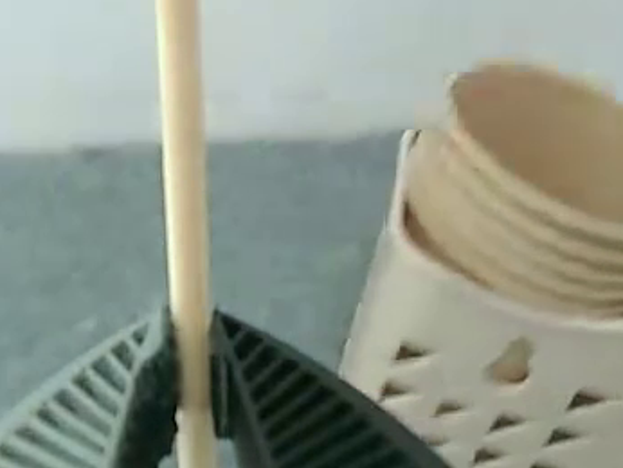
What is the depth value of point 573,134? Around 9.6 inches
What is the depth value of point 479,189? Around 7.7 inches
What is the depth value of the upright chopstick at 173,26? Around 4.3 inches
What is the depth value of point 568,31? Around 22.2 inches
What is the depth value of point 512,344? Around 8.2 inches
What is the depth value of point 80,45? Around 17.3 inches
